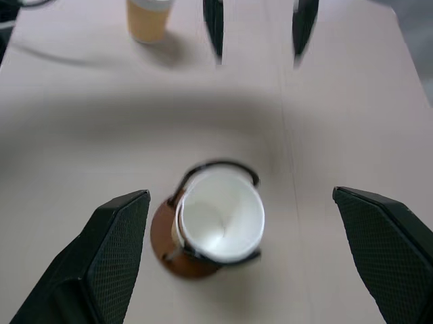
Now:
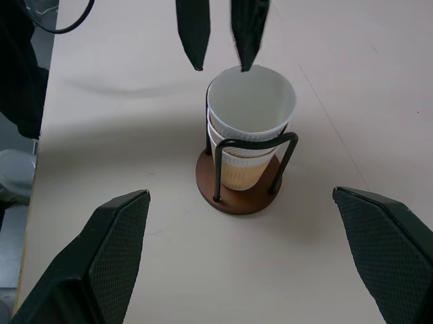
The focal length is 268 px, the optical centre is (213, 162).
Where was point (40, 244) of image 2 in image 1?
out of view
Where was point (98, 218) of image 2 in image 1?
on the gripper
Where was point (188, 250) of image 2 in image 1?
hidden
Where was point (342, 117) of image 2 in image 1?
[296, 187]
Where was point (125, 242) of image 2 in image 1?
on the gripper
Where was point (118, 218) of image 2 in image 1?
on the gripper
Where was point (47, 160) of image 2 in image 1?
out of view
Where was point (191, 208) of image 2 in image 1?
hidden
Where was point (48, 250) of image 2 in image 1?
out of view
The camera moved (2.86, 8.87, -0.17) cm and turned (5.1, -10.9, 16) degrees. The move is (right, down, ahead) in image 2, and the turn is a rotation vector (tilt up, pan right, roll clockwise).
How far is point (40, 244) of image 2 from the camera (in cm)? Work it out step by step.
Same point in image 1: out of view, so can't triangulate
Depth: about 27.0 cm
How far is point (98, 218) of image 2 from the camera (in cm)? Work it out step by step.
Same point in image 1: it moves with the camera, so can't triangulate
Depth: about 7.3 cm
